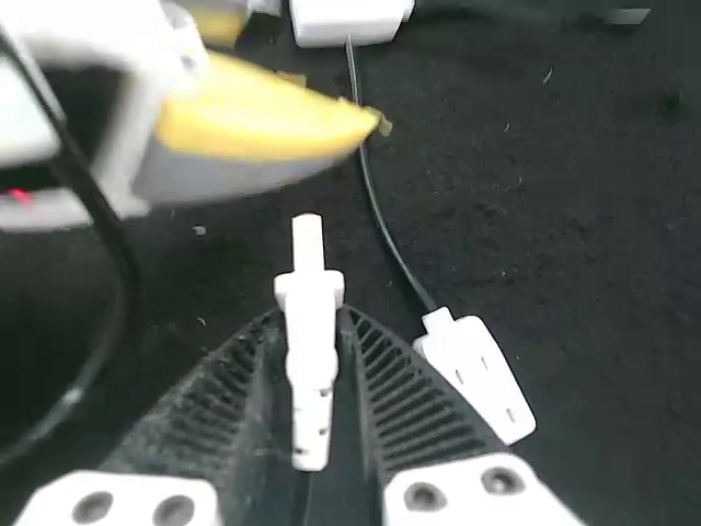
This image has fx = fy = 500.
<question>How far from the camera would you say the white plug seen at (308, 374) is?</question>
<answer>Maybe 11.4cm.</answer>
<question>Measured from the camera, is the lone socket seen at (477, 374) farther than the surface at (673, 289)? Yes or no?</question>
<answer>No</answer>
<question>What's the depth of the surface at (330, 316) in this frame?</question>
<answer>The surface at (330, 316) sits about 12.3cm away.</answer>
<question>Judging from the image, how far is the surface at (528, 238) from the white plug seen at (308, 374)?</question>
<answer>15.7cm or so.</answer>
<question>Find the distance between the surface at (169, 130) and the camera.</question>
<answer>About 9.3cm.</answer>
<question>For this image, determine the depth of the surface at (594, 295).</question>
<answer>Looks like 23.4cm.</answer>
